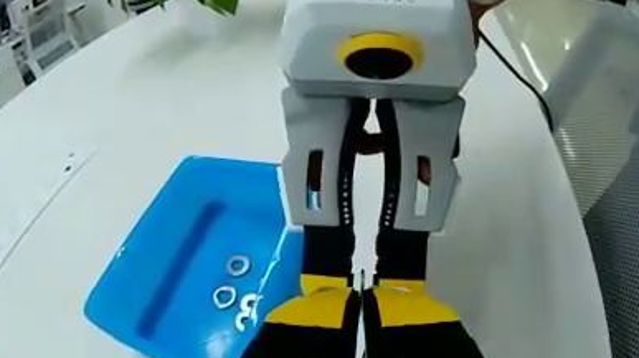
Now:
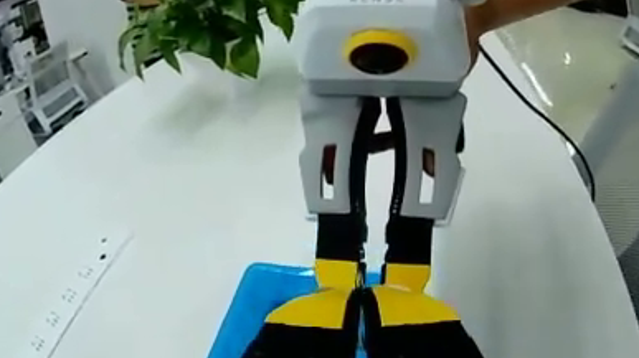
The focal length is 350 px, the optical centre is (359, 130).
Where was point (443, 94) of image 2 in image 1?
moved
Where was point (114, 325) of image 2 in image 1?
[65, 229]
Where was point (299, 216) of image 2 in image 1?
[251, 133]
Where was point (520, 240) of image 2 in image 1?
[470, 168]
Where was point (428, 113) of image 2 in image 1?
moved
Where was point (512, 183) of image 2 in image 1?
[470, 117]
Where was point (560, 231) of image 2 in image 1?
[514, 165]
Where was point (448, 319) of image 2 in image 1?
on the gripper
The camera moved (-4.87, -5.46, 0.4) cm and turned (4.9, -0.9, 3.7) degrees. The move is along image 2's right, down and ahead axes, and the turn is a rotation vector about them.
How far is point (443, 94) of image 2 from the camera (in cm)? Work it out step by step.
Match in image 1: it moved, so can't triangulate
Depth by eye ≈ 16.7 cm
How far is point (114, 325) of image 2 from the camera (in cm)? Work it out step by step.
Match in image 1: (65, 229)
Lens distortion: too large to triangulate
Depth by eye ≈ 25.6 cm
